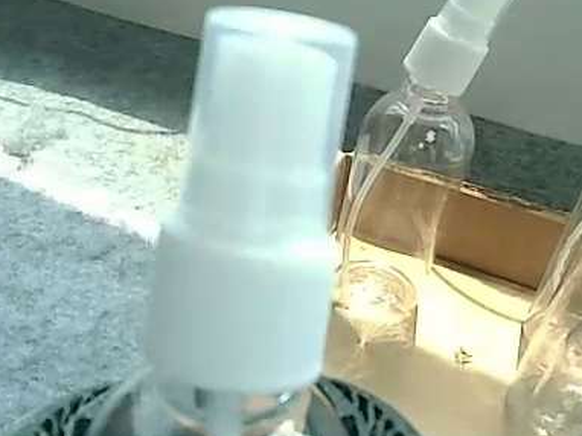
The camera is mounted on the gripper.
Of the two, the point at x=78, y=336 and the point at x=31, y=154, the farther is the point at x=31, y=154.
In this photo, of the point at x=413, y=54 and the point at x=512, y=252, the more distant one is the point at x=512, y=252.
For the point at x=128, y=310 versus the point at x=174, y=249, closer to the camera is the point at x=174, y=249.
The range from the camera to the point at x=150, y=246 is 31.3 centimeters.
